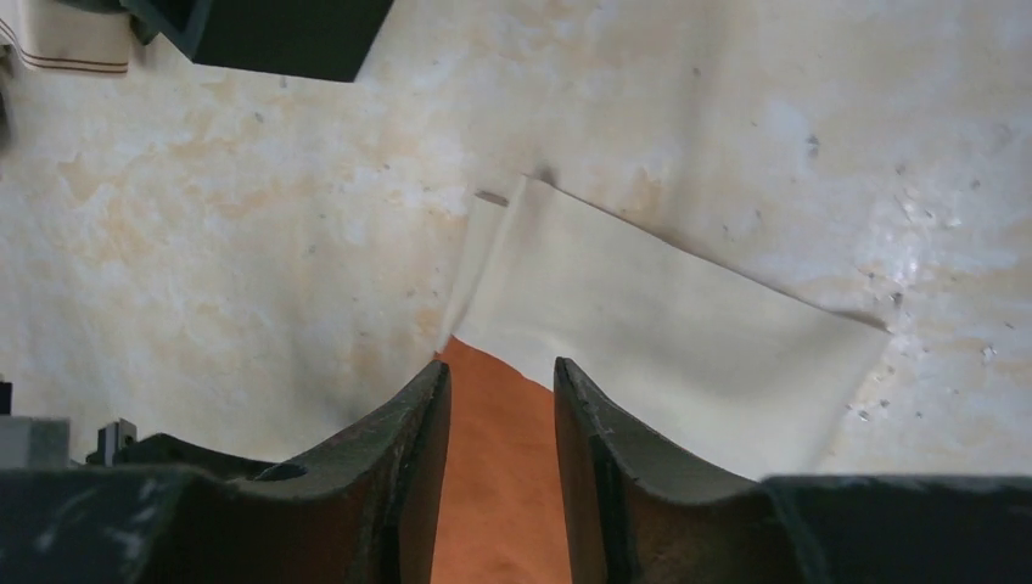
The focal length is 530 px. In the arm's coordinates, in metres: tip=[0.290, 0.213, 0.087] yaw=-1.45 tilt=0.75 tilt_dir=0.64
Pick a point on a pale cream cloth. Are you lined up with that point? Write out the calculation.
Pale cream cloth: at (733, 365)
Where the gripper would land if it went straight down: (579, 308)
Offset right in the picture: about 0.060 m
Offset up in the picture: about -0.015 m
Picture right, in the arm's axes = (cos(yaw), sin(yaw)) = (cos(-1.45), sin(-1.45)) = (0.121, -0.993)
Picture up, in the arm's axes = (-sin(yaw), cos(yaw)) = (0.993, 0.121)
Move = offset right * picture right + offset up * picture up = 0.060 * (0.121, -0.993) + (-0.015) * (0.993, 0.121) = (-0.008, -0.061) m
New position = tip + move = (0.290, 0.213) + (-0.008, -0.061) = (0.282, 0.152) m
Distance to move = sqrt((-0.008)^2 + (-0.061)^2) = 0.062 m
Lined up (within 0.02 m)? 0.062 >= 0.02, so no
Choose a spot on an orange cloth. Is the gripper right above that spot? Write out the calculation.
Orange cloth: at (499, 522)
Where the gripper would land if it went straight down: (579, 308)
Offset right in the picture: about -0.037 m
Offset up in the picture: about -0.113 m
Picture right, in the arm's axes = (cos(yaw), sin(yaw)) = (cos(-1.45), sin(-1.45)) = (0.121, -0.993)
Picture up, in the arm's axes = (-sin(yaw), cos(yaw)) = (0.993, 0.121)
Move = offset right * picture right + offset up * picture up = -0.037 * (0.121, -0.993) + (-0.113) * (0.993, 0.121) = (-0.117, 0.023) m
New position = tip + move = (0.290, 0.213) + (-0.117, 0.023) = (0.173, 0.236) m
Distance to move = sqrt((-0.117)^2 + 0.023^2) = 0.119 m
Lined up (within 0.02 m)? 0.119 >= 0.02, so no
